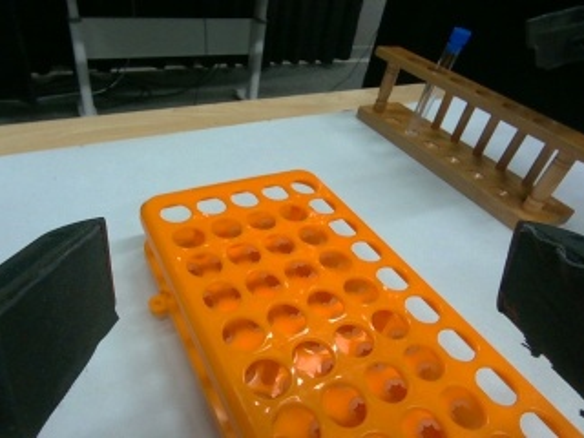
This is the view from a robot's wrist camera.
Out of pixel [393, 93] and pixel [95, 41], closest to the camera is pixel [393, 93].
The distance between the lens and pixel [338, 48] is 263.8 centimetres.
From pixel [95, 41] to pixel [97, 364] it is 161.1 centimetres.
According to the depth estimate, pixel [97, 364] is 19.8 centimetres from the camera.
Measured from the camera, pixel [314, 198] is 26.3 centimetres away.
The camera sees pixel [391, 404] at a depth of 16.0 centimetres.
